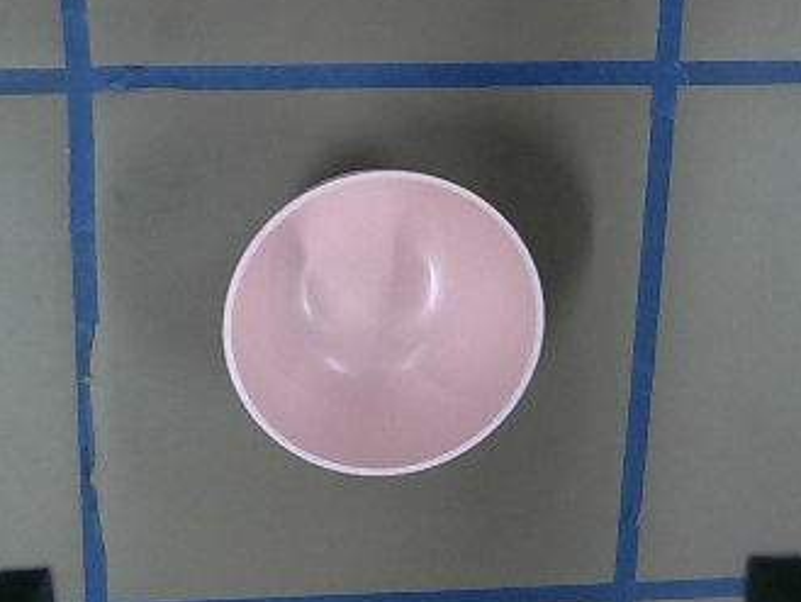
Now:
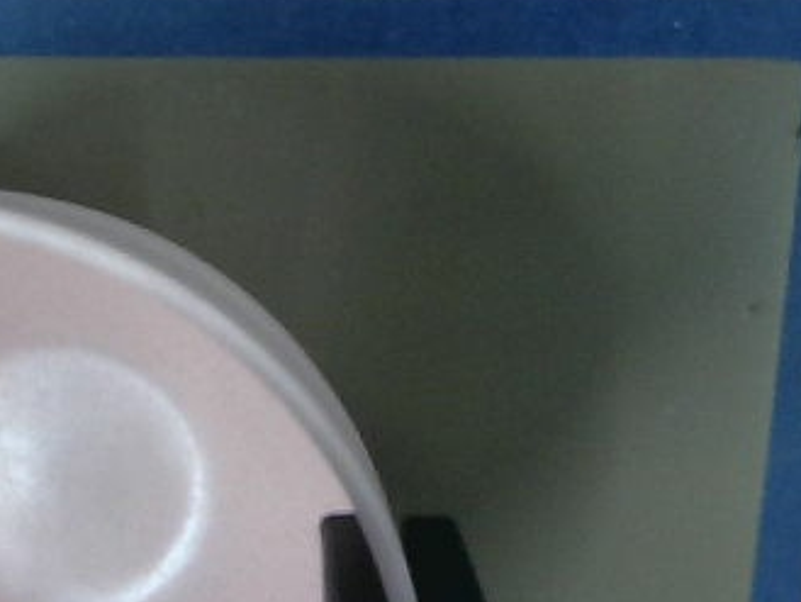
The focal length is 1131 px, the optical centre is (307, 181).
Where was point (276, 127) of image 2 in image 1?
[450, 114]
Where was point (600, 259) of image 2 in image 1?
[574, 163]
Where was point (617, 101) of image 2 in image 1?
[579, 101]
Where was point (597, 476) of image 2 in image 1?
[574, 252]
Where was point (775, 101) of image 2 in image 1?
[639, 100]
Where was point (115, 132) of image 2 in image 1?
[389, 116]
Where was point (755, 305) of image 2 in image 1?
[634, 181]
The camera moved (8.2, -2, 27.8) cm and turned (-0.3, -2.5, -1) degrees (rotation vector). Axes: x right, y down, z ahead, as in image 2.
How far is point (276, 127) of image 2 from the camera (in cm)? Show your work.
Match in image 1: (450, 114)
Lens distortion: small
Without the rotation = (450, 114) rotated by (0.3, 2.5, 1) degrees = (502, 111)
Disparity in x = 502 - 276 = 226 px
Pixels from centre = 502 - 307 = 195 px
Depth = (focal length · move right - pixels from centre · move ahead) / disparity = (1131 · 8.2 - 195 · 27.8) / 226 = (9274.2 - 5421) / 226 = 3853.2 / 226 = 17.0 cm
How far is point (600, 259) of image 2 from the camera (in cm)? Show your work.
Match in image 1: (574, 163)
Lens distortion: small
Without the rotation = (574, 163) rotated by (0.3, 2.5, 1) degrees = (627, 162)
Disparity in y = 162 - 259 = -97 px
Pixels from centre = 162 - 181 = -19 px
Depth = (focal length · move down - pixels from centre · move ahead) / disparity = (1131 · (-2) - (-19) · 27.8) / (-97) = (-2262 - (-528.2)) / (-97) = -1733.8 / (-97) = 17.9 cm
